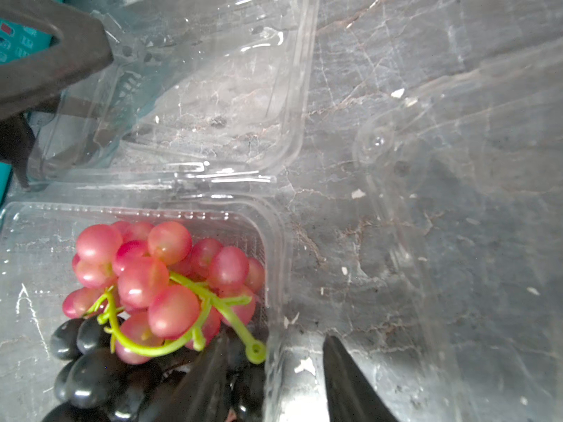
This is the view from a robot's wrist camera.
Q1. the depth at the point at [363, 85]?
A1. The estimated depth of the point at [363, 85] from the camera is 13.2 cm.

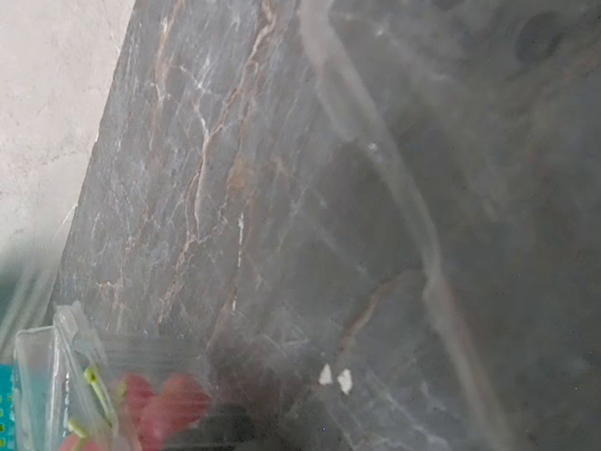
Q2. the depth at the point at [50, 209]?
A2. The estimated depth of the point at [50, 209] from the camera is 37.2 cm.

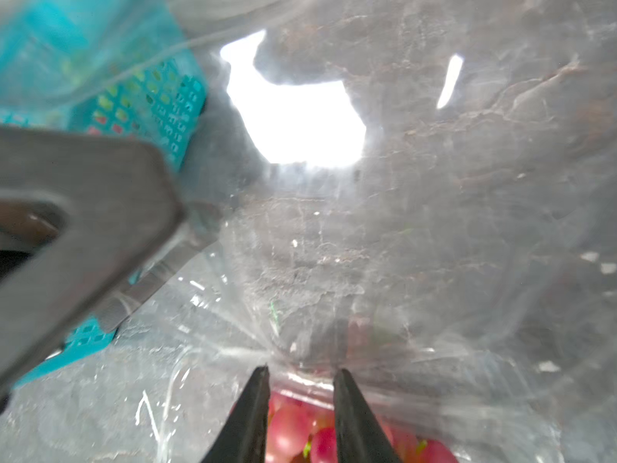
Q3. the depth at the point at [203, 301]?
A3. The estimated depth of the point at [203, 301] from the camera is 22.0 cm.

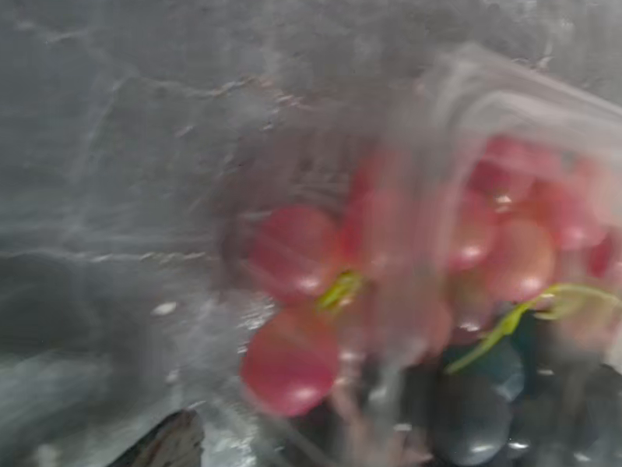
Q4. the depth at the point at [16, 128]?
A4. The estimated depth of the point at [16, 128] from the camera is 9.1 cm.

